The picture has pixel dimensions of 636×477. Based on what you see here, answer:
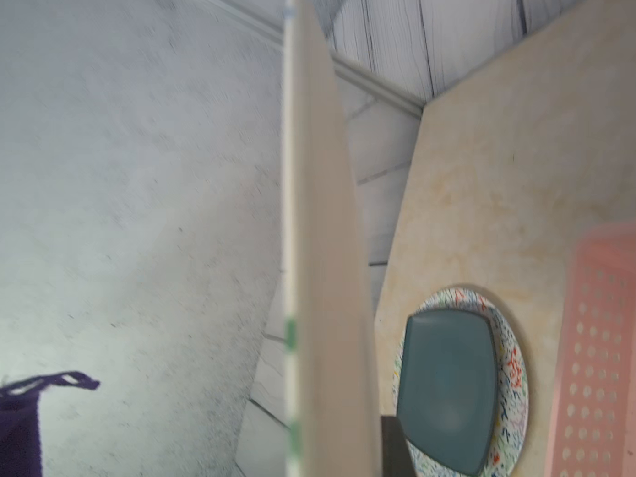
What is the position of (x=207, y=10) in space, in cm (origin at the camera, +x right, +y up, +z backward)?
(-19.0, 37.4, -58.6)

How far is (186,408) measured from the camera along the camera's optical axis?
1.962 feet

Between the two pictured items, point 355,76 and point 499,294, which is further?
point 355,76

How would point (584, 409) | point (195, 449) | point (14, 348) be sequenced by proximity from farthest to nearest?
point (195, 449) → point (14, 348) → point (584, 409)

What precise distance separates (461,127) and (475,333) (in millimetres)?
343

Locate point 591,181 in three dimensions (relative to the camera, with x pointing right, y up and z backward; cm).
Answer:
(29.2, 5.6, -29.8)

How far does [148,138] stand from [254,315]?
0.35 meters

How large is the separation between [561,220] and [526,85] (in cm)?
20.8

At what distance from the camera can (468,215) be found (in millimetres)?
459

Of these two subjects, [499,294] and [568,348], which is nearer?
[568,348]

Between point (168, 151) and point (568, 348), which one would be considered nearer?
point (568, 348)

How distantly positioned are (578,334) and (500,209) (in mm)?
221

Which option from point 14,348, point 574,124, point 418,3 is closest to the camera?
point 574,124

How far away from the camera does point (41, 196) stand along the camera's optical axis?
52.2cm

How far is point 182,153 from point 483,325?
1.805ft

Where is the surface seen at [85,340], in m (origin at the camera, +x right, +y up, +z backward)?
(-0.374, -0.157, -0.543)

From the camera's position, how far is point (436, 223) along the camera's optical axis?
53.2cm

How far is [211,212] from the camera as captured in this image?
599 millimetres

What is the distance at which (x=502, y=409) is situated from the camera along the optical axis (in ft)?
1.08

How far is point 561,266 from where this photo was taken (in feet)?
1.00

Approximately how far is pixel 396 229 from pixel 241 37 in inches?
18.01

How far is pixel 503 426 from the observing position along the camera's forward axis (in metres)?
0.32

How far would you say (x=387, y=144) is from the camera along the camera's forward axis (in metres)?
0.70
